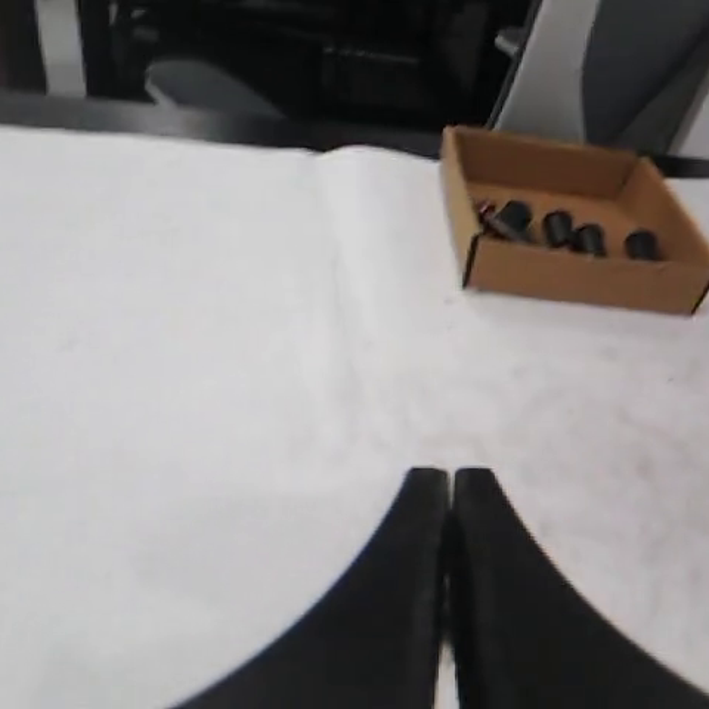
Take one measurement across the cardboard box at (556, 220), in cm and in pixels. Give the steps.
Real span ≈ 16.6 cm
Opposite edges: (446, 204), (708, 242)
Span in the image = √((708 − 446)² + (242 − 204)²) = 265 px
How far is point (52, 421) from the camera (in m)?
0.292
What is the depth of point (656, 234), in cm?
50.8
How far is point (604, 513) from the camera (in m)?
0.311
